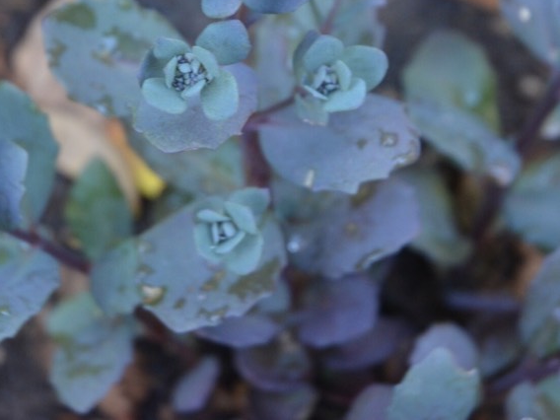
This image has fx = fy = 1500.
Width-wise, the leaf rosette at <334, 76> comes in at 23 millimetres.
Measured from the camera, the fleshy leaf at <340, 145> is 370 millimetres away.
